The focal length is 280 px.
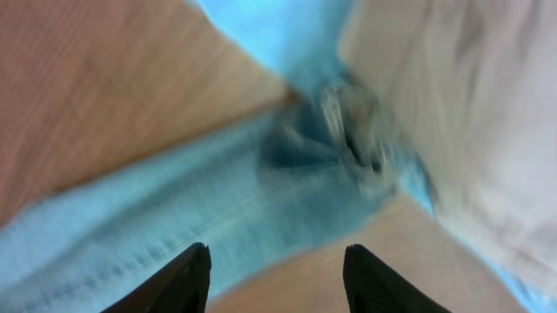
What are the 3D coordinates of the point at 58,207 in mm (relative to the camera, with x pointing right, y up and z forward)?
(-184, -44, 237)

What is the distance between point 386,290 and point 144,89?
170 mm

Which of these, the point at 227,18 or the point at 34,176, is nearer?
the point at 227,18

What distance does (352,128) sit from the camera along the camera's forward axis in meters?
0.15

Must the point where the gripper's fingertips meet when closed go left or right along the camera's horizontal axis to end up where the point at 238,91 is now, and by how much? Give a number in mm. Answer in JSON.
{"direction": "left", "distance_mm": 21}

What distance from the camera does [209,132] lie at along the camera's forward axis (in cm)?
17.8

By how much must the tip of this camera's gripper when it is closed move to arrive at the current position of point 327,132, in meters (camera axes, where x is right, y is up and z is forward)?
(0.029, 0.048, 0.065)

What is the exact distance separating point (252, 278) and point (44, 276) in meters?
0.20

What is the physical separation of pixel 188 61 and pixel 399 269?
19.5 cm

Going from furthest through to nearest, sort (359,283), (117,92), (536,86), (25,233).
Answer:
(25,233)
(117,92)
(536,86)
(359,283)

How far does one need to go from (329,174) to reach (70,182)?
8.02 inches

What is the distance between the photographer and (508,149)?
0.434 feet

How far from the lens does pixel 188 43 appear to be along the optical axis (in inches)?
6.15

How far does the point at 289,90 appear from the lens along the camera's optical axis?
0.16 metres

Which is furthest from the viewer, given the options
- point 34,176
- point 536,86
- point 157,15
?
point 34,176

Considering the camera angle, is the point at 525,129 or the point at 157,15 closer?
the point at 525,129

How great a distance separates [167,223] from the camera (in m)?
0.22

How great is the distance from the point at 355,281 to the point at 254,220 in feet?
0.41

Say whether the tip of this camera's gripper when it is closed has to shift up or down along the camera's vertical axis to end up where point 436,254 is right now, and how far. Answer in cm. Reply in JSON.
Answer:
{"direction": "down", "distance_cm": 3.0}

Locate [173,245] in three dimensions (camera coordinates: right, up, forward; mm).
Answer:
(-82, -73, 226)

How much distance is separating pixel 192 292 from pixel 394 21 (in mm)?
130

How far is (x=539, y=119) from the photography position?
12.4 cm

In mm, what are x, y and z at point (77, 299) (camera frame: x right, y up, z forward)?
(-188, -137, 266)

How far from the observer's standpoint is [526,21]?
10.5cm

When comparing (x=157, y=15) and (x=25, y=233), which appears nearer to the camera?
(x=157, y=15)

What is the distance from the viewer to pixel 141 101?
17.8cm

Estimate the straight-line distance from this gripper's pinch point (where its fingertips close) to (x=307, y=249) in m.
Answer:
0.12
